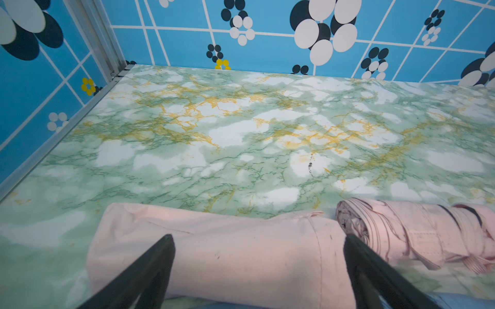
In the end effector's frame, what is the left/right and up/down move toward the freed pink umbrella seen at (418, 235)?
right 13.2 centimeters, then down 3.8 centimeters
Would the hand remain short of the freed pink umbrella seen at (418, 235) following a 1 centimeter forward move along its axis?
yes
